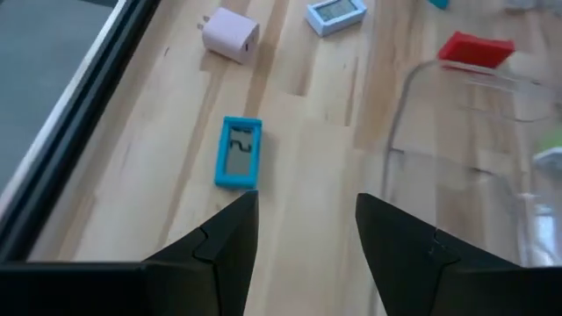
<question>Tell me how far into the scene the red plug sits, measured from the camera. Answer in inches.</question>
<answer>12.1 in</answer>
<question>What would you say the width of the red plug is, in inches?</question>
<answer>1.2 in</answer>
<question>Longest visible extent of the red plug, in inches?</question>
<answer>2.6 in</answer>
